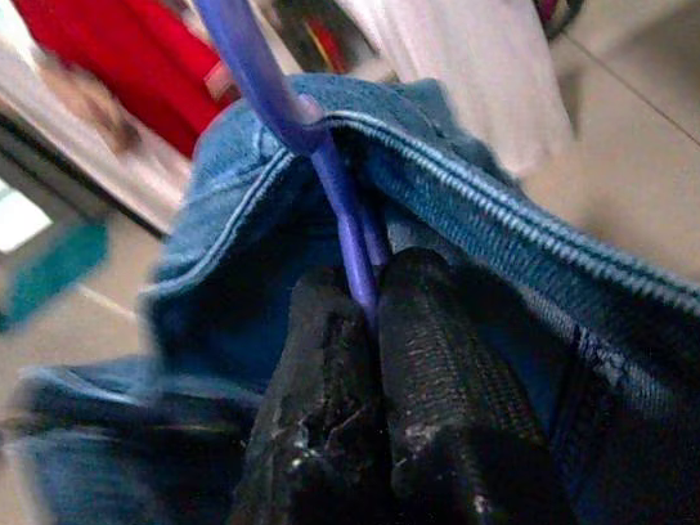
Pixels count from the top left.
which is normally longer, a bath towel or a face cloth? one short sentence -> A bath towel is normally longer than a face cloth.
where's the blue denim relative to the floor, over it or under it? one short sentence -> The blue denim is over the floor.
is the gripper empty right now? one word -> No
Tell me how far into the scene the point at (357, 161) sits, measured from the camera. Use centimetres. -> Roughly 9.3 cm
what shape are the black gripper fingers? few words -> long with rounded tips
